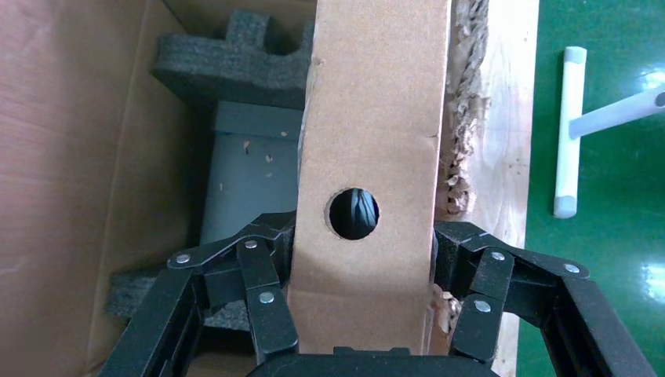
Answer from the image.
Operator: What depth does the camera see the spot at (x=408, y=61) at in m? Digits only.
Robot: 0.123
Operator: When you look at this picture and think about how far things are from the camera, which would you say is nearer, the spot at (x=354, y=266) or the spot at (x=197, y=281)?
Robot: spot at (x=197, y=281)
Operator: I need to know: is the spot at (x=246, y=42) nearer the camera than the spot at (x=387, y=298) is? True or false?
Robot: False.
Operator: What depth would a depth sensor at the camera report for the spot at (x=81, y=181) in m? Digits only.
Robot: 0.297
